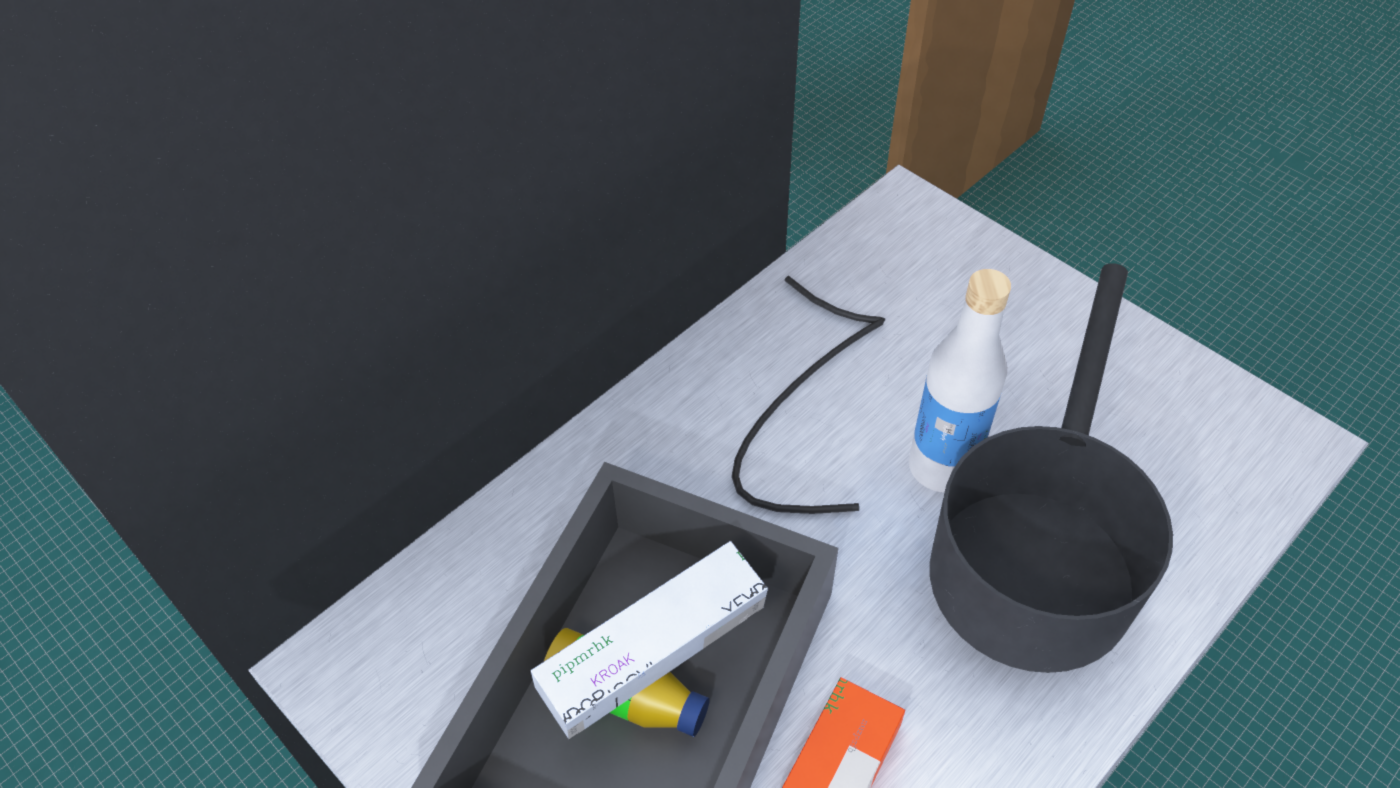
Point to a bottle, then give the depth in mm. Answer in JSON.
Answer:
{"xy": [962, 383], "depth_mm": 908}

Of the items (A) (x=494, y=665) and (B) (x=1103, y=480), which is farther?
(B) (x=1103, y=480)

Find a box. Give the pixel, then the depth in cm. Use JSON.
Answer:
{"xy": [648, 639], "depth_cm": 83.8}

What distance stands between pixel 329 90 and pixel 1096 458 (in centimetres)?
65.5

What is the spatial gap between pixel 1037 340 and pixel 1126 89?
5.343ft

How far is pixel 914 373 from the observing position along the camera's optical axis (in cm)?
110.1

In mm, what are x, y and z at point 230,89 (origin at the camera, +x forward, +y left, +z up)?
(813, 322, 209)

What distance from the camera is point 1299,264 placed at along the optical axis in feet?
7.230

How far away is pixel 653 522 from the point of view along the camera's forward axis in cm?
96.8

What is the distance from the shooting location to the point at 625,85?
3.675 feet

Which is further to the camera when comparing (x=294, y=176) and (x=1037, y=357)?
(x=1037, y=357)

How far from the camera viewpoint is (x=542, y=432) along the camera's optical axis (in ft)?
4.473

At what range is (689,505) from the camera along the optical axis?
0.929 metres

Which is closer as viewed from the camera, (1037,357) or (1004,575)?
(1004,575)

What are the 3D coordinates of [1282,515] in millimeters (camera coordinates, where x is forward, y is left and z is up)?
(1002, -492, -103)

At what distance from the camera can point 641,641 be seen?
0.837 m

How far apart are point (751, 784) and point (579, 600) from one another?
0.202 metres

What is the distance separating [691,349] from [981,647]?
386 millimetres

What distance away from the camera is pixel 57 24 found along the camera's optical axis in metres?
0.703
